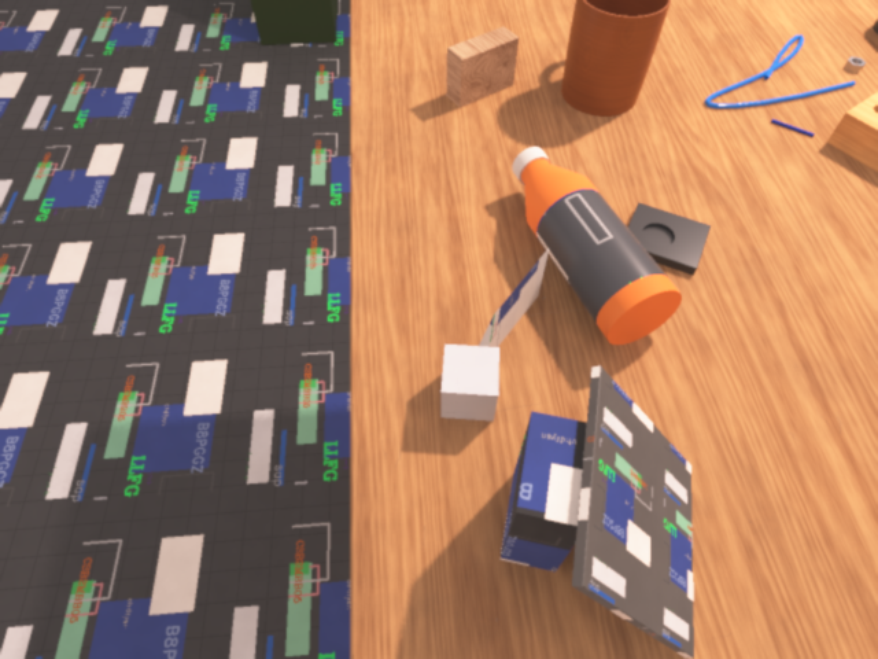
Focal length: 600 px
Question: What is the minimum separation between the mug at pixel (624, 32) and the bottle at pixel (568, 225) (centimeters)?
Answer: 11.5

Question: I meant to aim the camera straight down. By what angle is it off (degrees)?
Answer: 34

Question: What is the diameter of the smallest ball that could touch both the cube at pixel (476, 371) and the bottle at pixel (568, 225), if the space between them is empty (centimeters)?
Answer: 7.8

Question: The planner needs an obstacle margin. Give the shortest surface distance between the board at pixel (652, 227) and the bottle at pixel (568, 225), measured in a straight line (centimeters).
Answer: 1.5

